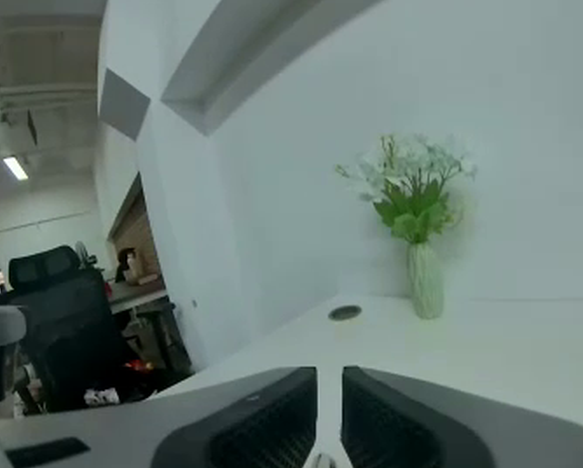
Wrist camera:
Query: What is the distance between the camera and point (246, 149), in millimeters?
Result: The camera is 802 millimeters from point (246, 149).
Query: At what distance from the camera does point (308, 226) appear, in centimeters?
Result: It's about 66.8 centimeters away.
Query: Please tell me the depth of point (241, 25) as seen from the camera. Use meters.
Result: Roughly 0.607 meters from the viewpoint.
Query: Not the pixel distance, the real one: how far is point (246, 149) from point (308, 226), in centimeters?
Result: It's about 33.0 centimeters.
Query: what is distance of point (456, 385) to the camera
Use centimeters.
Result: It's 23.3 centimeters away.
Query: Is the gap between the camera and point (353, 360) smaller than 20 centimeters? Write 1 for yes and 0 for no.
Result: 0
